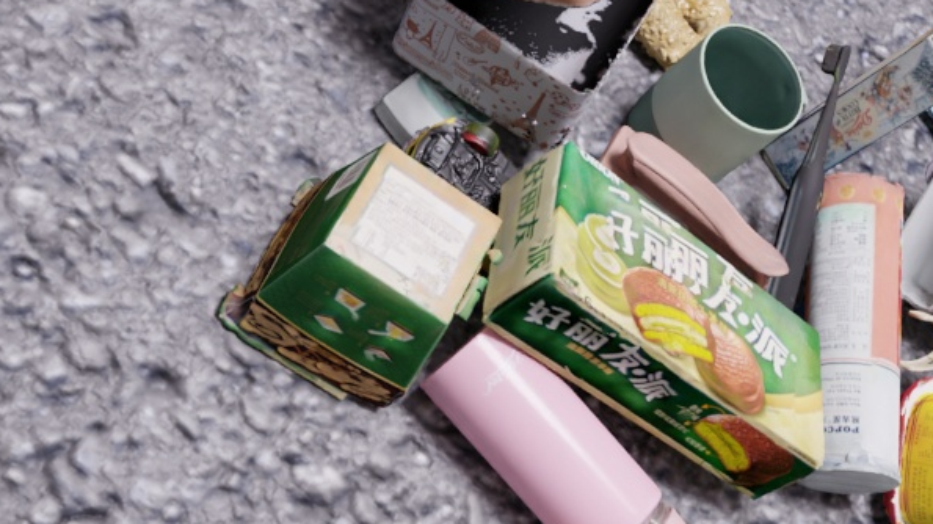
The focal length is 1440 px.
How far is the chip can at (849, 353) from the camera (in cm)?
99.4
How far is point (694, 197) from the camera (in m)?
0.93
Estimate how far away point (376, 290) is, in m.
0.75
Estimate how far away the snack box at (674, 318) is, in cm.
88.4
